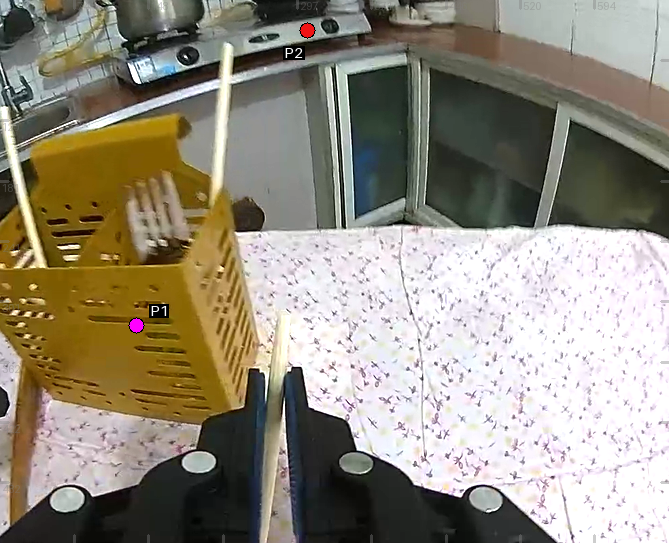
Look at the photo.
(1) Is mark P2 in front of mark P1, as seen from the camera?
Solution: no
